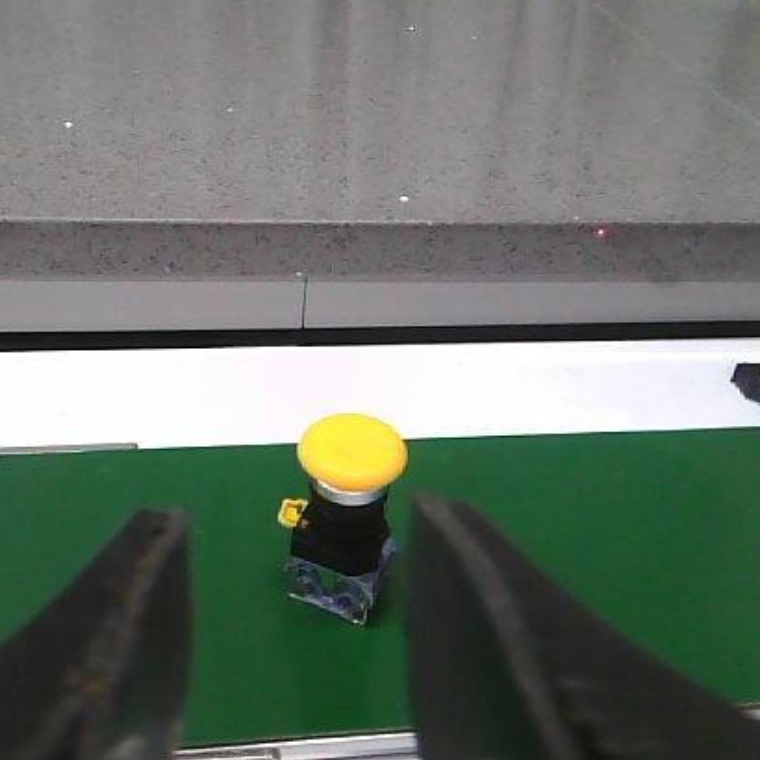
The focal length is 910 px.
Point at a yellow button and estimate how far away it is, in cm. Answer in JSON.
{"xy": [353, 451], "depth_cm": 32.2}
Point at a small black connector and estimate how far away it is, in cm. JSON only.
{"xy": [757, 380], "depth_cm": 59.7}
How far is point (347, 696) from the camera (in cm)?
32.3
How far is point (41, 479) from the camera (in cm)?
40.7
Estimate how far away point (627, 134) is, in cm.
70.7
